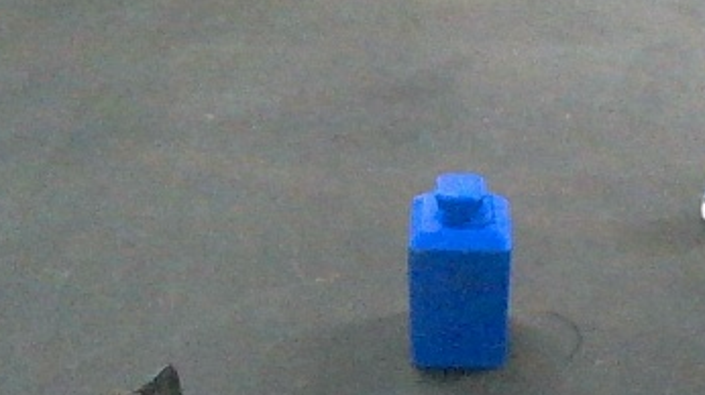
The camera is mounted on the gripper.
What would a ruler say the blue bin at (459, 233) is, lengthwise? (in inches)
About 3.7 in
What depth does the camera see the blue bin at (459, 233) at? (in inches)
About 14.5 in
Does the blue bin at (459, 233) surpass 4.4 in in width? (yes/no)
No
